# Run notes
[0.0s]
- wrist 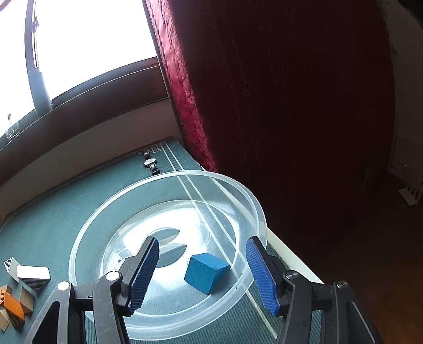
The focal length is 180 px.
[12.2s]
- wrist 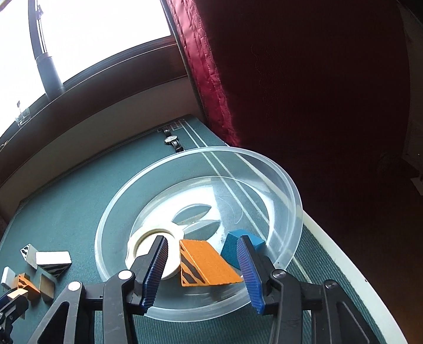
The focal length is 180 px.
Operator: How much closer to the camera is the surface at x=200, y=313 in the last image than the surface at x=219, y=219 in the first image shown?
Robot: 0.126 meters
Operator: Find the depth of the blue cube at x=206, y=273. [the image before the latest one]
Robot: 0.143 meters
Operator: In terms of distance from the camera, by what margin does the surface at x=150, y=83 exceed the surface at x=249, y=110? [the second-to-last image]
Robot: 0.159 meters
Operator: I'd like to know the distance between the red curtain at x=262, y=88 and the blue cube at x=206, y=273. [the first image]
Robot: 0.321 meters
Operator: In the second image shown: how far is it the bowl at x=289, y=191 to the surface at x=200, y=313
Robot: 0.138 meters
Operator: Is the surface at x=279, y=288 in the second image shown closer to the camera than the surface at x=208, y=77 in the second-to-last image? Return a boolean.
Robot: True
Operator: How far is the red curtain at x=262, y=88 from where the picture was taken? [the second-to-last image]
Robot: 0.316 meters
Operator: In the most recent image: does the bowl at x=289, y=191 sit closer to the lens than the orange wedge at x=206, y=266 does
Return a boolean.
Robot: False
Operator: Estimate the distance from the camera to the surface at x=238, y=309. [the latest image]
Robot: 0.118 meters
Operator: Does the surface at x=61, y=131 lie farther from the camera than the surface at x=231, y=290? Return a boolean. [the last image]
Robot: True
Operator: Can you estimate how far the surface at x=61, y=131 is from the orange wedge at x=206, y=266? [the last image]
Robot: 0.597 meters
